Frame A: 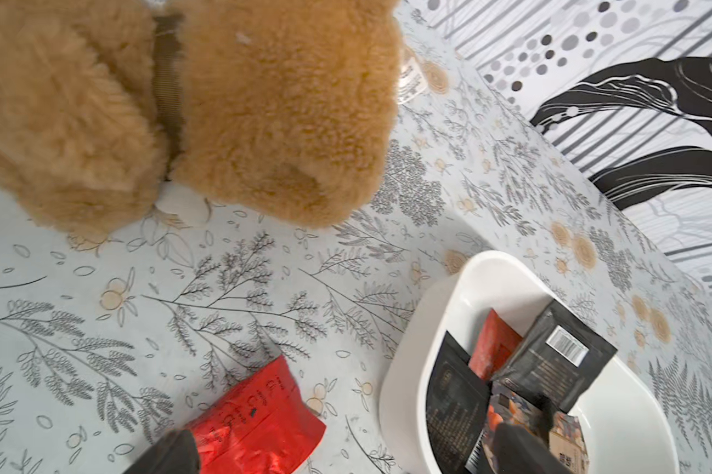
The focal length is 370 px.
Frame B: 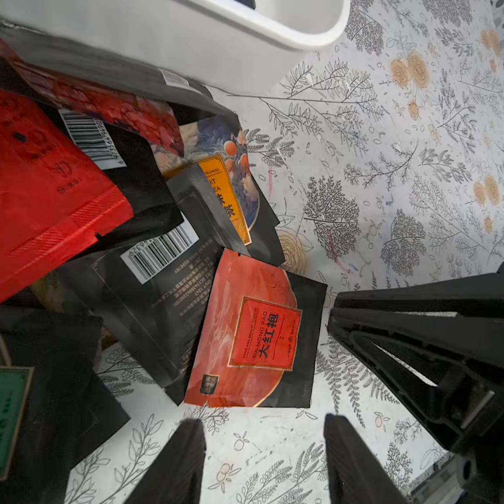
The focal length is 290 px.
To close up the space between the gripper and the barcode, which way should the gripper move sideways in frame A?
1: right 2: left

1

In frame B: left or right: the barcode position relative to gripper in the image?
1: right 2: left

2

